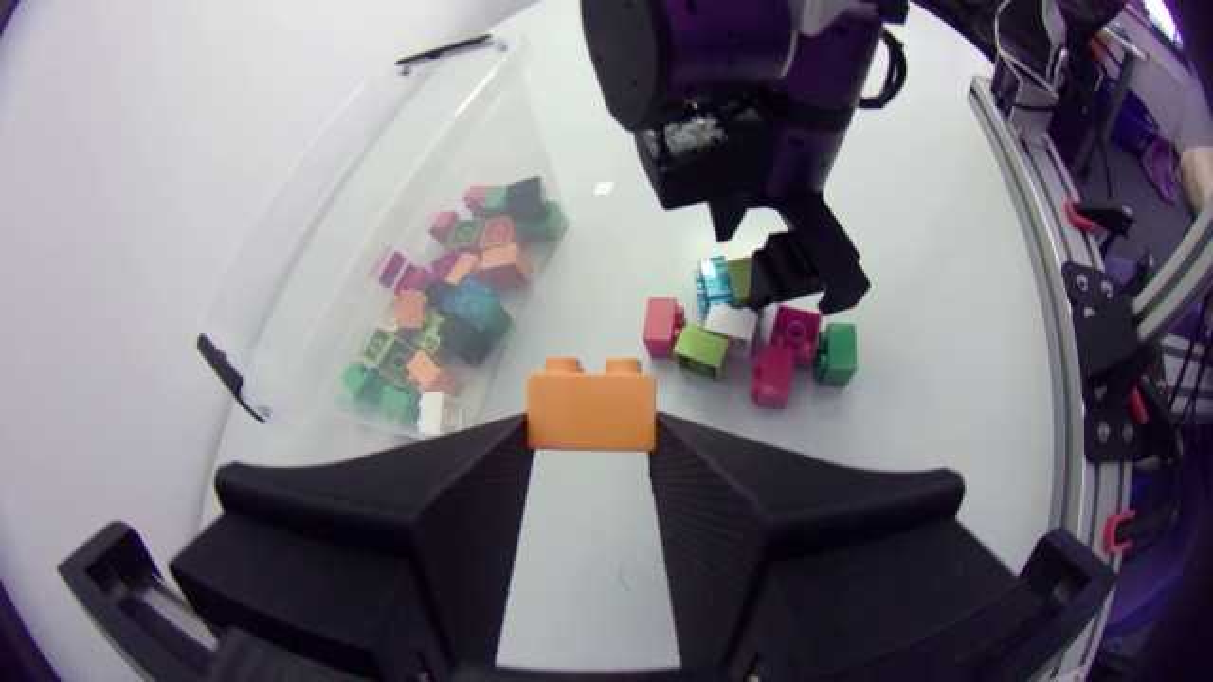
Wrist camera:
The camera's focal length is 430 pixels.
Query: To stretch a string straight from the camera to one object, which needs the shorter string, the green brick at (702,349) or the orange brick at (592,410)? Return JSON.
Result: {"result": "the orange brick"}
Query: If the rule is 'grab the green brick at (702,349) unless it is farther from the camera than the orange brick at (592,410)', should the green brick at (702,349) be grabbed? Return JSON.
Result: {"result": "no"}
